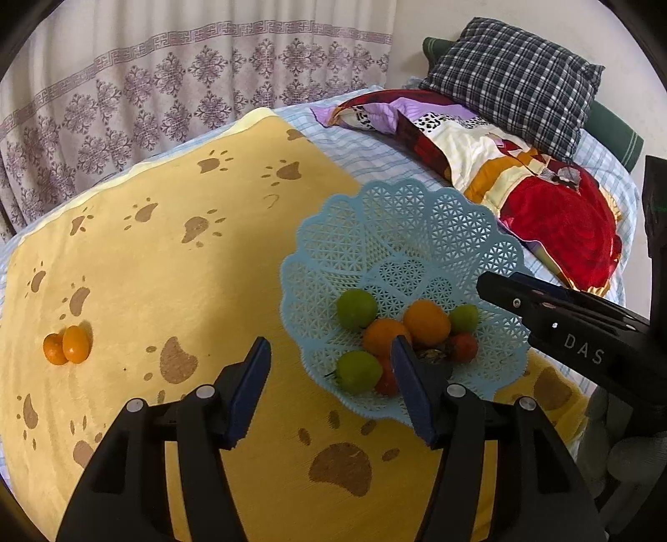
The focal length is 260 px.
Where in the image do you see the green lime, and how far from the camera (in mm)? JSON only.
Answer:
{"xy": [359, 371], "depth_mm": 149}

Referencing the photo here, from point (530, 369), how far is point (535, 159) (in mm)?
439

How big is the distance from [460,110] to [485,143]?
0.217 metres

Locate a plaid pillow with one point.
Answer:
(513, 79)

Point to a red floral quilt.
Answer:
(559,221)

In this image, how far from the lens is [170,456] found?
0.133m

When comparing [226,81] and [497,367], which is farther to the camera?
[226,81]

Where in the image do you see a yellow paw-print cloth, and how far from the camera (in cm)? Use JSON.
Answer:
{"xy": [167, 271], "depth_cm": 23.7}

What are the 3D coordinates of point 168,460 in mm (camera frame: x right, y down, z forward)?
(-127, 144, 131)

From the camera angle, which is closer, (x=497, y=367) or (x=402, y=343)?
(x=402, y=343)

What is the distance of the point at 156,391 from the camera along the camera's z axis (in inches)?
6.50

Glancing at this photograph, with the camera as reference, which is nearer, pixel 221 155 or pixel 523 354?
pixel 523 354

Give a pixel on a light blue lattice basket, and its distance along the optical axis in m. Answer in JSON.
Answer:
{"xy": [400, 225], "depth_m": 0.251}

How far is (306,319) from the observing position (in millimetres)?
189

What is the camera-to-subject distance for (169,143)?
0.580 metres

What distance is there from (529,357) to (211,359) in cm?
27.6

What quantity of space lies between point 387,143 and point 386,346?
40.8cm

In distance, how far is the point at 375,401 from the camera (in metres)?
0.152

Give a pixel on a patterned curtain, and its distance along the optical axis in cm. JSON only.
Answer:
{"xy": [146, 92], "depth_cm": 45.3}

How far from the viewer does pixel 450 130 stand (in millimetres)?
336

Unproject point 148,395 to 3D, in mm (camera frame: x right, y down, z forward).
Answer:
(-157, 102, 161)

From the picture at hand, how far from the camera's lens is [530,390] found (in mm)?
151

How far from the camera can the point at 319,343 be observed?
18.2 centimetres
